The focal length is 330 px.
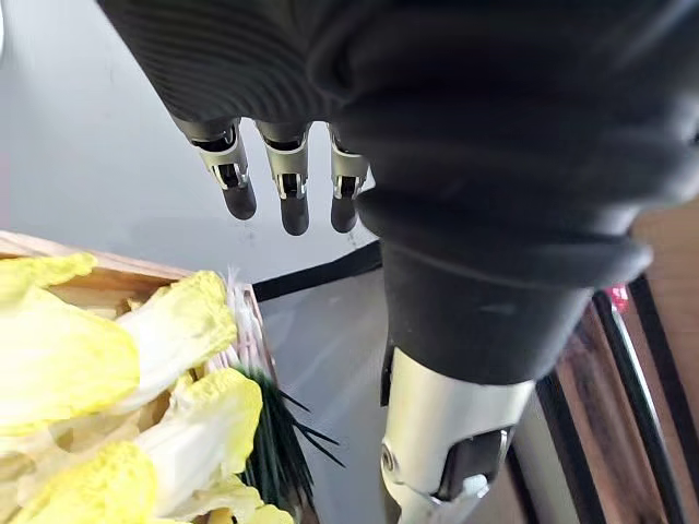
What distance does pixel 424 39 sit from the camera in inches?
1.72

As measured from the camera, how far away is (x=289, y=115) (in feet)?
0.265

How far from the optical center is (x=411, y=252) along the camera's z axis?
0.204 ft

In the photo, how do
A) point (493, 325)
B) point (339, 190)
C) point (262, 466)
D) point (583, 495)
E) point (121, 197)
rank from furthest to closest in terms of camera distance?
point (121, 197) → point (262, 466) → point (583, 495) → point (339, 190) → point (493, 325)

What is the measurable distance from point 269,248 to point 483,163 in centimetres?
68.6

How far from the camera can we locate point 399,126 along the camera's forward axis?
0.174 feet

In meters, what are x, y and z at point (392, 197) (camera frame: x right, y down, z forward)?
(0.006, -0.014, 0.062)

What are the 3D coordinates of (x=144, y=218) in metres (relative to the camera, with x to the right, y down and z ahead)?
(-0.447, -0.115, 0.690)

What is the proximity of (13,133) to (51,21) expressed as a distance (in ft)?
0.916

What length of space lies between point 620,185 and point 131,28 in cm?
8.7

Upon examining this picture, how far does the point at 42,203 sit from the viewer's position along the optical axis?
2.208 feet

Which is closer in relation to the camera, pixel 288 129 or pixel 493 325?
pixel 493 325

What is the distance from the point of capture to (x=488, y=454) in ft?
0.223

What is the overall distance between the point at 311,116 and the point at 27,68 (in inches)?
40.62

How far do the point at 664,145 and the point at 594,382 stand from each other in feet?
1.225

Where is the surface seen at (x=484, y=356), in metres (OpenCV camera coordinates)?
(0.024, 0.016, 0.063)

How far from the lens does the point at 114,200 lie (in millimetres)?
689

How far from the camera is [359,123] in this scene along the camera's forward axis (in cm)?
5.8

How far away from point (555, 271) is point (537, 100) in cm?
2.6

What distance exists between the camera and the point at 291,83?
0.069 metres

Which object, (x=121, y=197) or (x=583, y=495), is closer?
(x=583, y=495)

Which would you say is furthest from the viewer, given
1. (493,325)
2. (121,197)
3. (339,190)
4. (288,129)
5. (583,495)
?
(121,197)

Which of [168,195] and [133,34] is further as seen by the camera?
[168,195]
